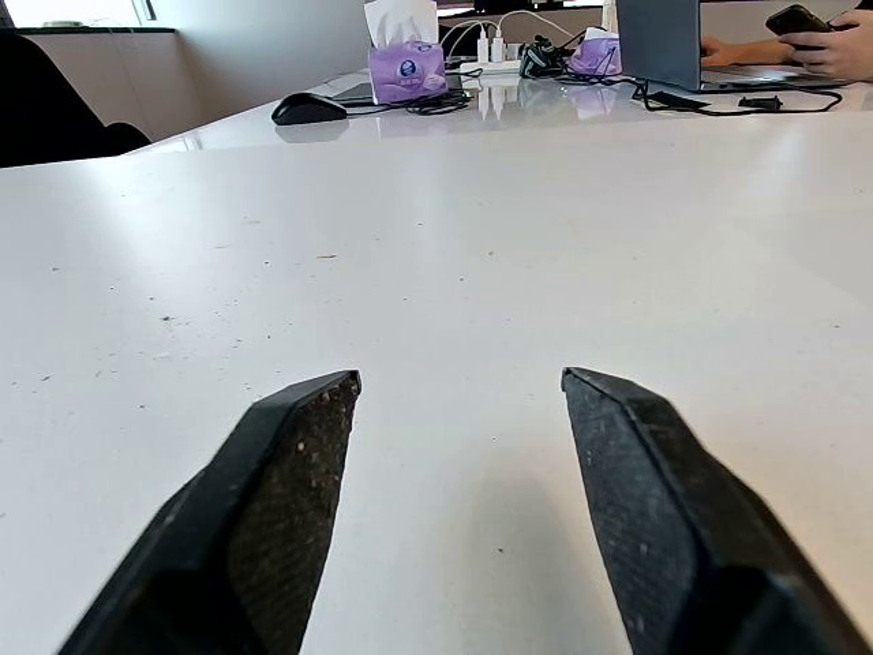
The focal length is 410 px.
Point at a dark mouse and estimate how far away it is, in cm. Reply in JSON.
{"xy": [306, 108], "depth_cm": 59.0}
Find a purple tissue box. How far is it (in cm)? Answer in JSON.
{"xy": [405, 60], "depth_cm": 61.7}
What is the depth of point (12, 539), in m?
0.110
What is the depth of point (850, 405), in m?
0.132
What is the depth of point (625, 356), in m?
0.158
